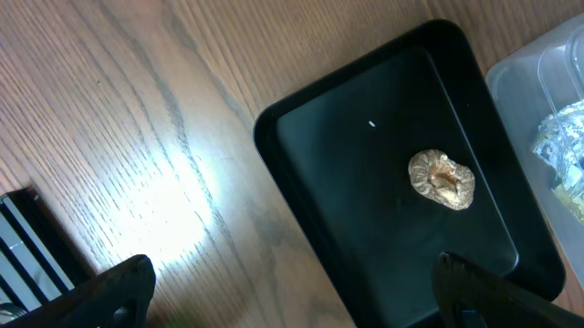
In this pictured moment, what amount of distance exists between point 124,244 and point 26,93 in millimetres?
159

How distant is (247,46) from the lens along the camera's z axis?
0.26 meters

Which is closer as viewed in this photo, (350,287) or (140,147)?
(140,147)

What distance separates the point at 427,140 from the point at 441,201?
58mm

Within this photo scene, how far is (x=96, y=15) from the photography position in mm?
253

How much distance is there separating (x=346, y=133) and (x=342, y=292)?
0.506 feet

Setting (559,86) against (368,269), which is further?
(368,269)

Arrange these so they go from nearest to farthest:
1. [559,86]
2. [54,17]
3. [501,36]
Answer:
[559,86], [54,17], [501,36]

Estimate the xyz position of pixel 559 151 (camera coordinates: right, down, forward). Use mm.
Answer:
(240, -12, 265)

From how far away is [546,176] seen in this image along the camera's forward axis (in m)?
0.28

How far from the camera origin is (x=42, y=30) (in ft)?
0.83

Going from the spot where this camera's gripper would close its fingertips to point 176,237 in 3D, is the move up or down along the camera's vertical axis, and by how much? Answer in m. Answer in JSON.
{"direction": "down", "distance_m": 0.036}

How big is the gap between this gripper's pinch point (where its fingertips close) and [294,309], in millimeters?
230

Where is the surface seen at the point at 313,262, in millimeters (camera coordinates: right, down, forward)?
(19, 97, 291)

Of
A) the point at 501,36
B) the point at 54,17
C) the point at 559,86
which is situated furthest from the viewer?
the point at 501,36

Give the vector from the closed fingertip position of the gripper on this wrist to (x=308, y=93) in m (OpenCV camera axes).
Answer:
(0.013, -0.094, 0.157)

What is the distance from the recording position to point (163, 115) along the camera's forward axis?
266 mm

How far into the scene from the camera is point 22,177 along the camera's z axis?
0.875 ft

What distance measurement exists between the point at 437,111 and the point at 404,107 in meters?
0.03

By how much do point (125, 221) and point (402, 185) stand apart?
0.869ft

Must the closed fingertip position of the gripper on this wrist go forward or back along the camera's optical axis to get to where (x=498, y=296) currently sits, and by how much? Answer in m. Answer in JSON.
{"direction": "back", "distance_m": 0.028}

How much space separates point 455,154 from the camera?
0.28 metres

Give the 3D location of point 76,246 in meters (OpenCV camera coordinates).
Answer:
(-0.206, 0.078, 0.277)

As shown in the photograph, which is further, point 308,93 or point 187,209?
point 187,209

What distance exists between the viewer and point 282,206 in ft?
0.93

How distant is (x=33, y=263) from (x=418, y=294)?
14.18 inches

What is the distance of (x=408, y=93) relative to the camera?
0.27 meters
